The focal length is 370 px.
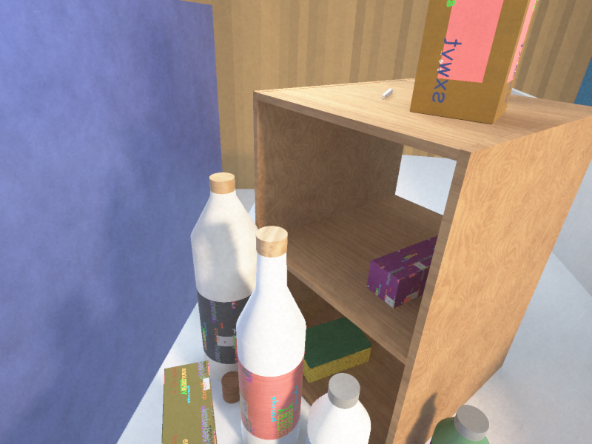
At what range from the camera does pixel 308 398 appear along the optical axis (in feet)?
1.720

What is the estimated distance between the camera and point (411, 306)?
0.405 m

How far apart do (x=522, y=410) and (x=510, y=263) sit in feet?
0.910

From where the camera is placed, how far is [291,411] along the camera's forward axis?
1.407 ft

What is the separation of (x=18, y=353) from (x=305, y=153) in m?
0.648

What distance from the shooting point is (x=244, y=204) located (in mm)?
2755

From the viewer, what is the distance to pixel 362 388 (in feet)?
1.780

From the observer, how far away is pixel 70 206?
2.544 feet

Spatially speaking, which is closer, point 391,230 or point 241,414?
point 241,414

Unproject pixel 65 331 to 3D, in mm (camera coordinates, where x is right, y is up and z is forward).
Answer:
(-498, -236, 797)

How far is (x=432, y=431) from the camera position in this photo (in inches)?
18.88

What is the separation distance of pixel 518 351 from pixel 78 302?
89.1cm

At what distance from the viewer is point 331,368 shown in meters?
0.551

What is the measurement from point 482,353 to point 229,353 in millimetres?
342

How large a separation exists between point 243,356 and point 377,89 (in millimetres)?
359

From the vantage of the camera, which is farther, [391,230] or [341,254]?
[391,230]

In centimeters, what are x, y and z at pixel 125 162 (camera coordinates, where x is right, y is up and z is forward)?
(-44.3, 15.5, 95.6)

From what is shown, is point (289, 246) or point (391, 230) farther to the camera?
point (391, 230)

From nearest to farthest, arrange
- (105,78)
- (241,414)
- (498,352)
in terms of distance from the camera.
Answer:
(241,414), (498,352), (105,78)

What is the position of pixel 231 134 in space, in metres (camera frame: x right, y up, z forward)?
(-0.491, 0.664, 2.793)

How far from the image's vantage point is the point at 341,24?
2.496 meters

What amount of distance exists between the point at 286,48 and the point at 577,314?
2368mm

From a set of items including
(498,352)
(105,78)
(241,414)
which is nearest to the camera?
(241,414)
